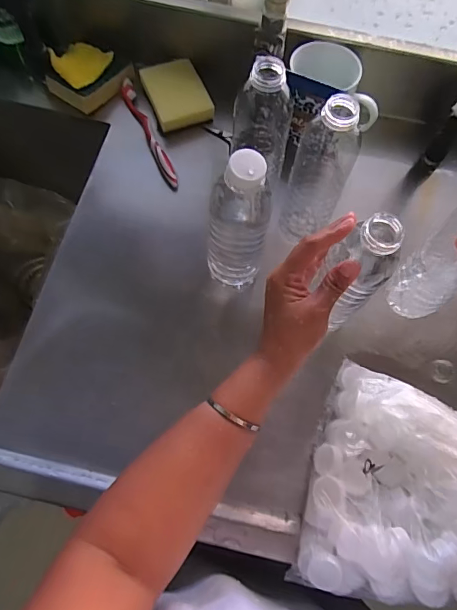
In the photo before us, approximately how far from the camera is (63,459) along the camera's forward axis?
0.485m

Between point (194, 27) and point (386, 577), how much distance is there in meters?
0.699

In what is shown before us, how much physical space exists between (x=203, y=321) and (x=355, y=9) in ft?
1.602

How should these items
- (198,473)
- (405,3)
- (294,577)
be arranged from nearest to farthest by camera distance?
(198,473)
(294,577)
(405,3)

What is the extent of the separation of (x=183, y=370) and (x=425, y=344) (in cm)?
29.4

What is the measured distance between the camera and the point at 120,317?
20.65 inches

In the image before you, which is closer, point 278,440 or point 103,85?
point 278,440

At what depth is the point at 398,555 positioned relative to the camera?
37.9 cm

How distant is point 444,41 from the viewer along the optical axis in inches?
24.47

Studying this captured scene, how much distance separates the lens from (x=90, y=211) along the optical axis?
1.864ft

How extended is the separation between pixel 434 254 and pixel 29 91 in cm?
63.9

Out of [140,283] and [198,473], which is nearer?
[198,473]

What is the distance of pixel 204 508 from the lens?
0.355 metres

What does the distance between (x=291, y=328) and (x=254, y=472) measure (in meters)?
0.193

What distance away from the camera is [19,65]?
0.654 metres

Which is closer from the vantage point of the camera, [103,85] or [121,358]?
[121,358]

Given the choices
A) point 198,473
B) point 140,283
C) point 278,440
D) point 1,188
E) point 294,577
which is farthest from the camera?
point 1,188

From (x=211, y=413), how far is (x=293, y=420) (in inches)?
6.41

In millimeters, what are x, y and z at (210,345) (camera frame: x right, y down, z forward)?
(-21, 48, 517)

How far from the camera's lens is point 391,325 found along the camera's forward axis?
0.609 m

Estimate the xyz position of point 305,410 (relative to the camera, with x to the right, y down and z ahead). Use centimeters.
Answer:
(8.9, 12.3, 51.0)

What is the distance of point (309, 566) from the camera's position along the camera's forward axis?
40.7 centimetres

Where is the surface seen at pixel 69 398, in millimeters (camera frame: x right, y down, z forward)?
(-180, 106, 497)
